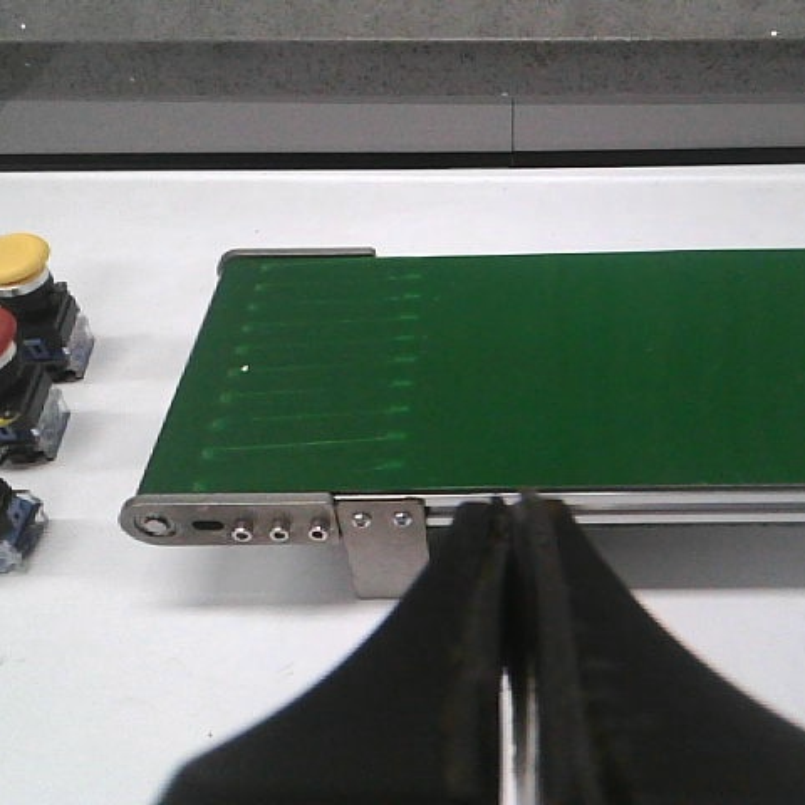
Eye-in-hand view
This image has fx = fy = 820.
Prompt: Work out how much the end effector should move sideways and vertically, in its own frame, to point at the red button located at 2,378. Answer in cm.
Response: 22.8 cm left, 6.6 cm down.

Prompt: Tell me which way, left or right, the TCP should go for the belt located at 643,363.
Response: Right.

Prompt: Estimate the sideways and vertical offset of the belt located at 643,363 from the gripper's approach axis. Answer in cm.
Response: 6.3 cm right, 5.4 cm down.

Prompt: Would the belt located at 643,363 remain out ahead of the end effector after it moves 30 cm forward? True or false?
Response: False.

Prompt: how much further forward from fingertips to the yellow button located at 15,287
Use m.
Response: 0.301 m.

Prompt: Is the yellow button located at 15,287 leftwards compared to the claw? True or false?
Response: True.

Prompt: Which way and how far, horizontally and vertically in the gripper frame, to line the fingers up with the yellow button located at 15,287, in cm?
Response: 23.6 cm left, 3.4 cm down.

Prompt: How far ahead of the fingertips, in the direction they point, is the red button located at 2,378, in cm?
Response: 26.2 cm.

